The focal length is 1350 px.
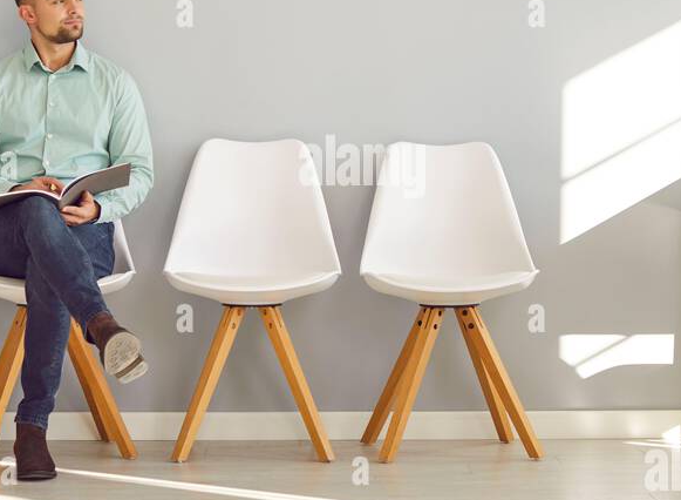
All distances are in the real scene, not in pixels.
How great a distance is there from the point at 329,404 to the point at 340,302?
307 mm

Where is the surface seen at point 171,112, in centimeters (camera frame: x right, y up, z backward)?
(-51, 41, -406)

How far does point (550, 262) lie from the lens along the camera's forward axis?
4.11 metres

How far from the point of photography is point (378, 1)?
4.06 m

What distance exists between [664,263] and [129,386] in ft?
5.45

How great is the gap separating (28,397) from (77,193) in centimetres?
55

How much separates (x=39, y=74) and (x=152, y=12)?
1.33ft

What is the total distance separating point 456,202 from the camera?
4001mm

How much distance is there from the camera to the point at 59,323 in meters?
3.54

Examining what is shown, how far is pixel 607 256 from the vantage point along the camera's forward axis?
4110 mm

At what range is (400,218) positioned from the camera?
13.1 ft

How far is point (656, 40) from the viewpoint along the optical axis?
4094 mm

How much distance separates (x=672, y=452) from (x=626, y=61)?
46.2 inches

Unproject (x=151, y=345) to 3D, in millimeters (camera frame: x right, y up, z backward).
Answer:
(-563, -285, -4055)

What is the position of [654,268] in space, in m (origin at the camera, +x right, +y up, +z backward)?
(0.96, -0.06, -4.12)

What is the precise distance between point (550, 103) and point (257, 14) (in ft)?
3.04

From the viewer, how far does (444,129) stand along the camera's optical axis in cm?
409

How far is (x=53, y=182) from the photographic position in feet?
12.0
